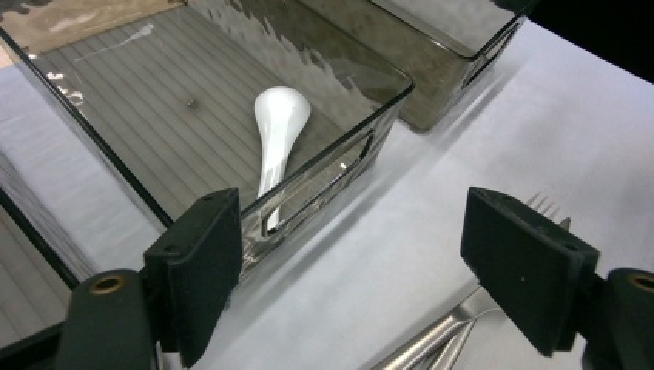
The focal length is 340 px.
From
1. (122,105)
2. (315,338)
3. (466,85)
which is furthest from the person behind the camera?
(466,85)

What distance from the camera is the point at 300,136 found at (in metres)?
0.257

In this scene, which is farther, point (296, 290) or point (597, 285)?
point (296, 290)

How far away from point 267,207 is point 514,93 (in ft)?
0.987

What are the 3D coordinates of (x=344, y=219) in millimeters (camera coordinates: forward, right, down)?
(227, 12, 23)

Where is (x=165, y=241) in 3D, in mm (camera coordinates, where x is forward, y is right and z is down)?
(70, -34, 12)

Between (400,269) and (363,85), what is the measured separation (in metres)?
0.123

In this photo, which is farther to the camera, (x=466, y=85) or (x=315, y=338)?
(x=466, y=85)

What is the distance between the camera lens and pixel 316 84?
257mm

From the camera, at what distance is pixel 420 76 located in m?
0.244

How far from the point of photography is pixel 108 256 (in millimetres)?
190

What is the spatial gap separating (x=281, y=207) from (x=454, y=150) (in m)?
0.176

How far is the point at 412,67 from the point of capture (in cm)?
24.3

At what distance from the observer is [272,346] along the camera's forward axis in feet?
0.588

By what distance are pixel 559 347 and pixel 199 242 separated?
79 millimetres

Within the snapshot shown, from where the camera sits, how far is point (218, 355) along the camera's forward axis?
173mm

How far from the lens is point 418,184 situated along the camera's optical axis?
253 mm

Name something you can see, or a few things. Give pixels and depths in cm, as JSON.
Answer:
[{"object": "white ceramic spoon", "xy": [276, 134], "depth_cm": 23.6}]
